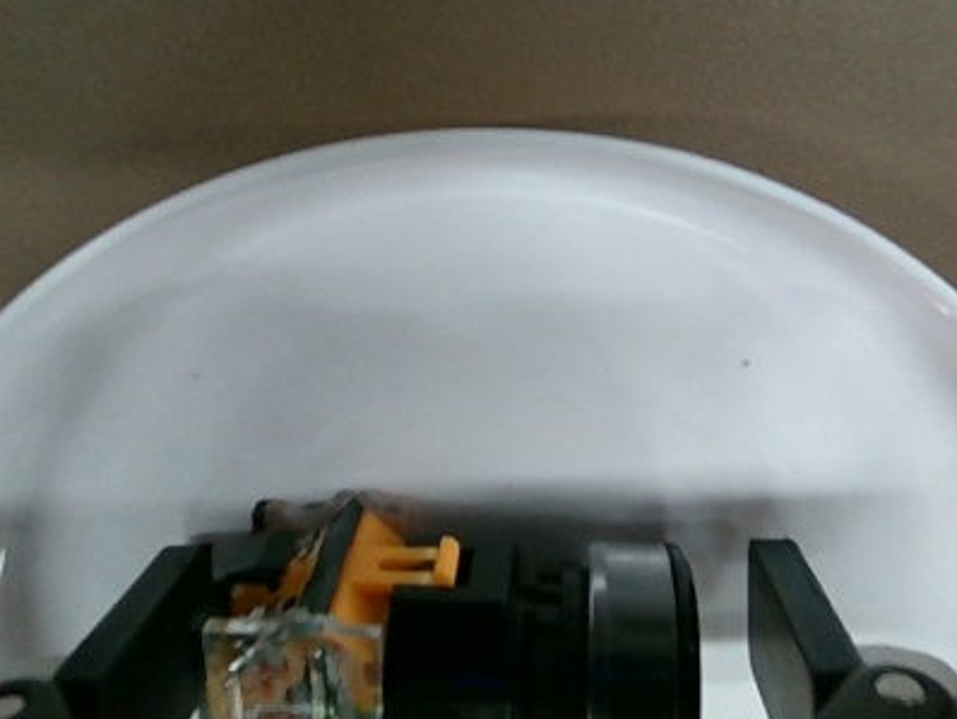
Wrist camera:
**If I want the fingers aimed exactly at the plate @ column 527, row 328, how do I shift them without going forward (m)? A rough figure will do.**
right 0.01, then up 0.05

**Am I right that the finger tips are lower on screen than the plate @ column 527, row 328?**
yes

